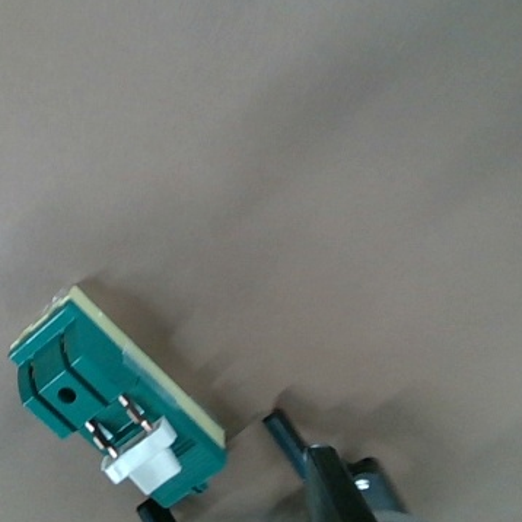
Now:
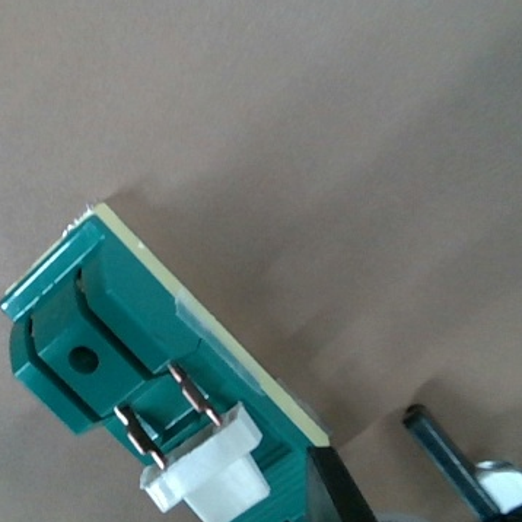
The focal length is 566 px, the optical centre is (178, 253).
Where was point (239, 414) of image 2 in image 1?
[162, 423]
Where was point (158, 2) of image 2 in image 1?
[110, 163]
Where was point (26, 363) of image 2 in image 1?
[31, 397]
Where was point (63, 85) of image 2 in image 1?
[47, 212]
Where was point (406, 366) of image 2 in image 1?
[271, 387]
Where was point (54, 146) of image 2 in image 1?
[41, 250]
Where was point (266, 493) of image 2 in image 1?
[179, 470]
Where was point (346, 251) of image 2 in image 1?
[232, 317]
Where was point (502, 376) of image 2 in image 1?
[330, 392]
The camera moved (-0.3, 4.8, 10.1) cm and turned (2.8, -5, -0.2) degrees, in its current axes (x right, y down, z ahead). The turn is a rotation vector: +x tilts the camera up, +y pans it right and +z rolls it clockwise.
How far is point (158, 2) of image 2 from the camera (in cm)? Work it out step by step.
In image 1: (110, 163)
Lens distortion: small
Without the rotation = (110, 163) rotated by (-2.8, 5, 0.2) degrees = (160, 192)
Parallax in y = 192 - 2 = 190 px
Pixels from centre = 192 - 253 = -61 px
Depth = (focal length * move down - pixels from centre * move ahead) / parallax = (566 * 4.8 - (-61) * 10.1) / 190 = (2716.8 - (-616.1)) / 190 = 3332.9 / 190 = 17.5 cm
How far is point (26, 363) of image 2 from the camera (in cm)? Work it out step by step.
In image 1: (31, 397)
Lens distortion: small
Without the rotation = (31, 397) rotated by (-2.8, 5, 0.2) degrees = (81, 423)
Parallax in y = 423 - 363 = 60 px
Pixels from centre = 423 - 253 = 170 px
Depth = (focal length * move down - pixels from centre * move ahead) / parallax = (566 * 4.8 - 170 * 10.1) / 60 = (2716.8 - 1717) / 60 = 999.8 / 60 = 16.7 cm
